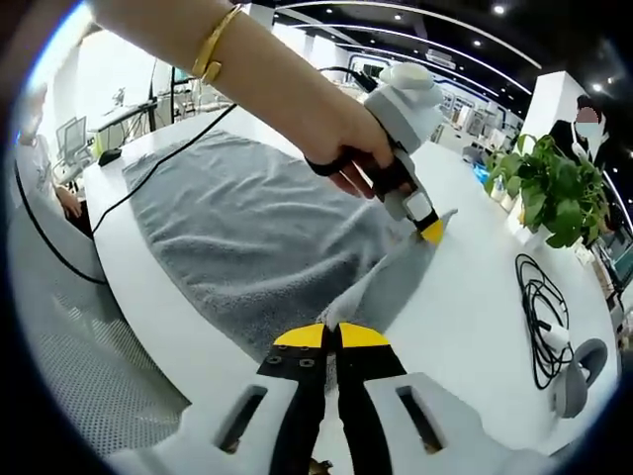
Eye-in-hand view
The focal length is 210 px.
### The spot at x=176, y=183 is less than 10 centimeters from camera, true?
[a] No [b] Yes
a

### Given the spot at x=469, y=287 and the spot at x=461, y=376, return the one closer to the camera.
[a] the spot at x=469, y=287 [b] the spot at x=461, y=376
b

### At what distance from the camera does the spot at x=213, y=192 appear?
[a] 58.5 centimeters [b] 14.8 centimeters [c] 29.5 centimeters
c

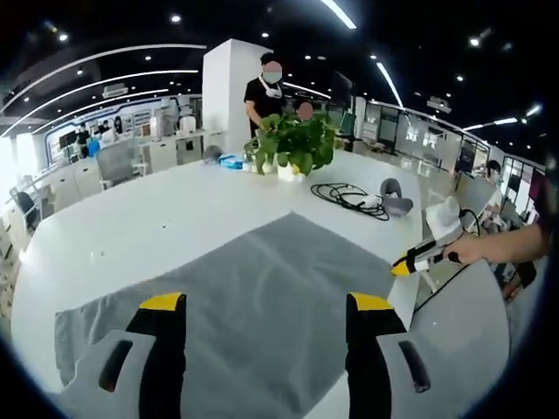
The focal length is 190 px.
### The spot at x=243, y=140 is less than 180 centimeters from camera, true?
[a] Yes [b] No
b

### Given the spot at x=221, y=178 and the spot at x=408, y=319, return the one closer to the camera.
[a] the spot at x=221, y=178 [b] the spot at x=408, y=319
b

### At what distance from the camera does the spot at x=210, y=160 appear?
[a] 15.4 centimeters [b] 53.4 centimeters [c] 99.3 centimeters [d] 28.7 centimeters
c

